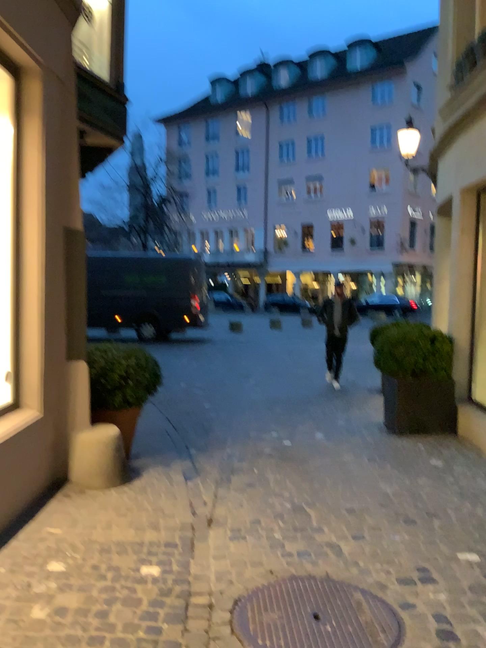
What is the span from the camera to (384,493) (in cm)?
380

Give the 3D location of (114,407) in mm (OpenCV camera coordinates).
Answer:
(-1055, 747, 4414)

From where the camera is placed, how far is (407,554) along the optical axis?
288 centimetres

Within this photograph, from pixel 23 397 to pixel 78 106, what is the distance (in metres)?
2.34

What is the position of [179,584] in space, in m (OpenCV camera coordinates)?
(-0.30, 1.28, 2.56)

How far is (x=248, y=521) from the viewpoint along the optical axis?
333cm

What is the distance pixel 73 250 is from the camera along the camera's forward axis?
3969 mm

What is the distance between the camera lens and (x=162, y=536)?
10.1 ft

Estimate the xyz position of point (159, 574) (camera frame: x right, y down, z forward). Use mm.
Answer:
(-408, 1274, 2648)

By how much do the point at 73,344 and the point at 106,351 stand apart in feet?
2.15

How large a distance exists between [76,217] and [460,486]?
11.4 feet

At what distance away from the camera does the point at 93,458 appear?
12.7 ft

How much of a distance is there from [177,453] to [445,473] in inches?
88.0

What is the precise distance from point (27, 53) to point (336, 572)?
343cm

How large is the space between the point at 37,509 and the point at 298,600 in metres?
1.90

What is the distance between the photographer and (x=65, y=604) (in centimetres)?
235

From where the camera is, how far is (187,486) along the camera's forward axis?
3.98 metres

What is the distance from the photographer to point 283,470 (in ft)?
14.2
